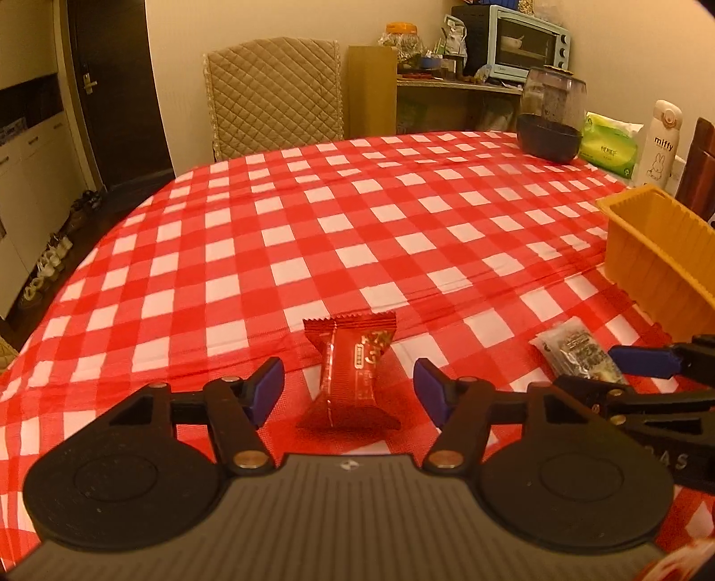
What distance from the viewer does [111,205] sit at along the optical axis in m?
2.080

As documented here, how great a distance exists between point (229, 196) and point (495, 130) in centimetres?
117.4

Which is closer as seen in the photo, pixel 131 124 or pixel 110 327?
pixel 110 327

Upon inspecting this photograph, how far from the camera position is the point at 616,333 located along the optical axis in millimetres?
193

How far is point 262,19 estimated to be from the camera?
0.870m

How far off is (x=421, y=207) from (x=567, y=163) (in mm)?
362

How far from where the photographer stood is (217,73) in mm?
779

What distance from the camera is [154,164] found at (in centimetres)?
234.8

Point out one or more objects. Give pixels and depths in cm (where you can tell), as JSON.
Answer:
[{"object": "white miffy bottle", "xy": [662, 143]}, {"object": "red snack packet", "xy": [351, 380], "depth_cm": 14.4}, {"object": "quilted chair", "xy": [273, 90], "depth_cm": 87.6}]

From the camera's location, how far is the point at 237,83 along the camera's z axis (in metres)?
0.823

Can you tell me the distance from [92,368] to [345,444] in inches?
7.10

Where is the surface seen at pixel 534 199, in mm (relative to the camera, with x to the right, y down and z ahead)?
(225, -100, 349)

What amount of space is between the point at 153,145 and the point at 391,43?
2.218 meters

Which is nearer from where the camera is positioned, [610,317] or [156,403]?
[156,403]

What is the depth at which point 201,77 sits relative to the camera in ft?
3.081

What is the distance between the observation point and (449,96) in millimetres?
1215

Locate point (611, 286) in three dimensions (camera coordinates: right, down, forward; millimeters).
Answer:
(236, 4, 231)

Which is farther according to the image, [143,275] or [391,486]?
[143,275]
